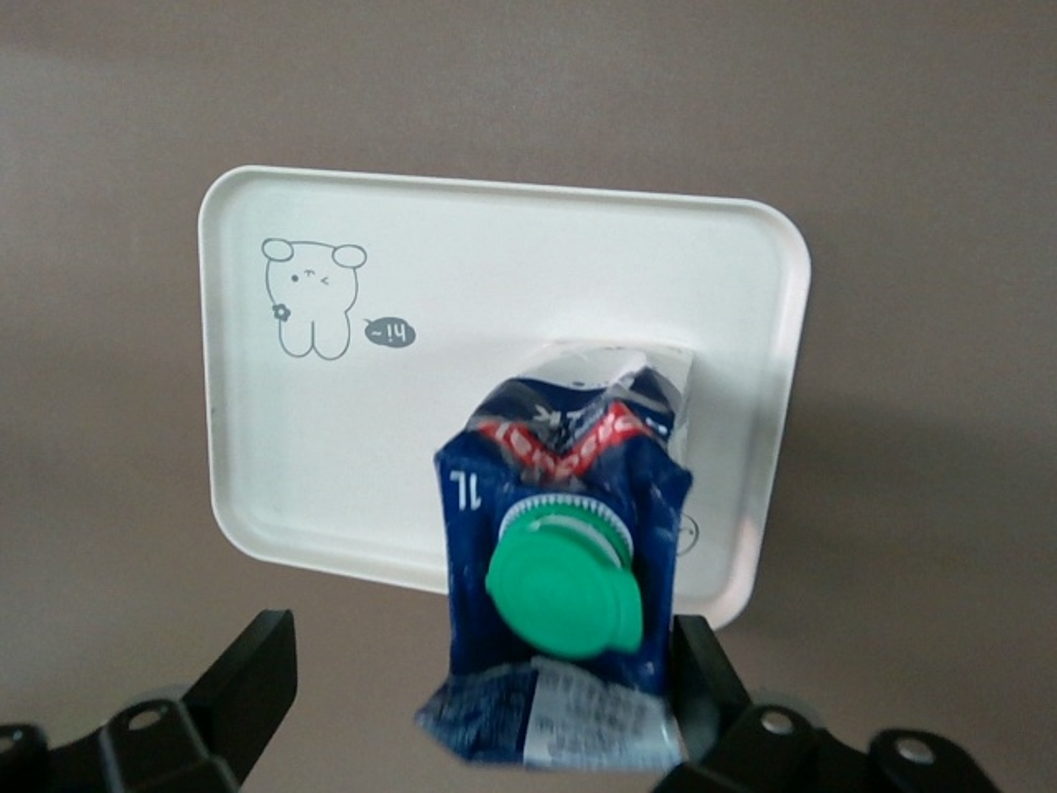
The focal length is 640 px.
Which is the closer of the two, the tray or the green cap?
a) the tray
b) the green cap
b

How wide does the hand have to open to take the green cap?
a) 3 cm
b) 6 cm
a

